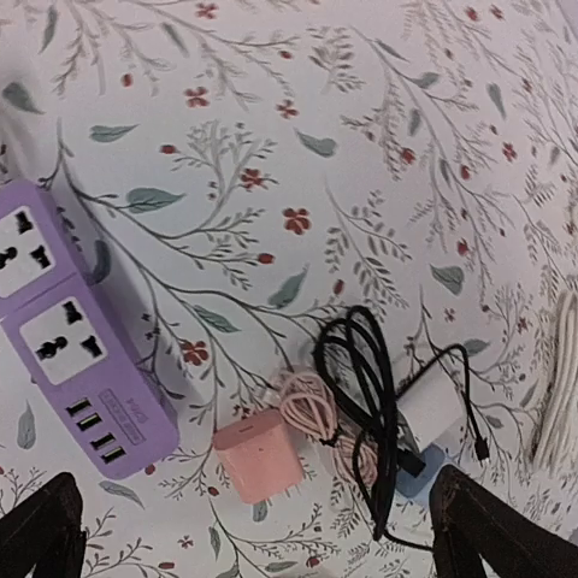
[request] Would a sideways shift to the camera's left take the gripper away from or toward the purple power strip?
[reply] toward
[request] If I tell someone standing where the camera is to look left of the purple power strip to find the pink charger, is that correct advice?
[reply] no
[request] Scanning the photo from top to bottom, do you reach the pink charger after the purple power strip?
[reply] yes
